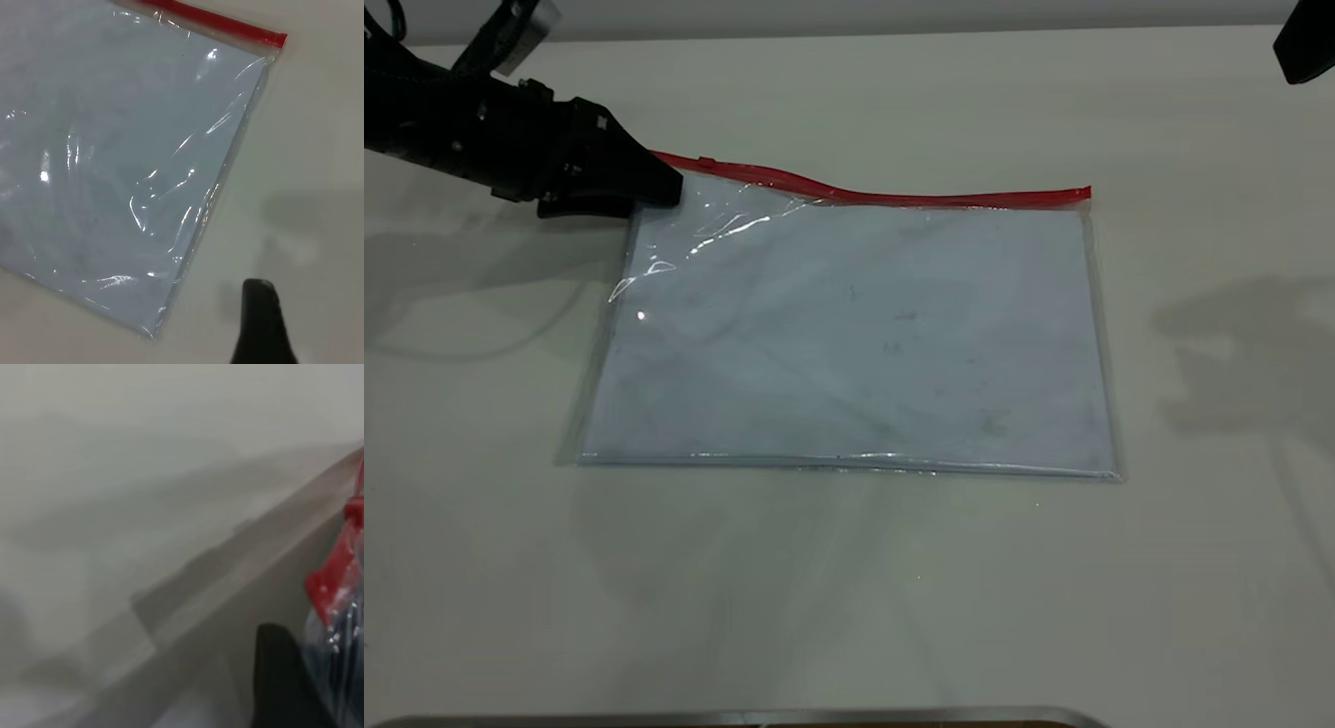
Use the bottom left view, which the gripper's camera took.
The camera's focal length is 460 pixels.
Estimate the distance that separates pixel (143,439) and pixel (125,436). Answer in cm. 0.7 cm.
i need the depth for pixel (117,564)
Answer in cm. 14.4 cm.
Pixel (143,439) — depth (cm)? 16.0 cm.
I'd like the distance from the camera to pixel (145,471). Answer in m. 0.158 m.
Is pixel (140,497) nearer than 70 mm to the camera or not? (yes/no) No.
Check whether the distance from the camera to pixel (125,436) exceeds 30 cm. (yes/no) No.
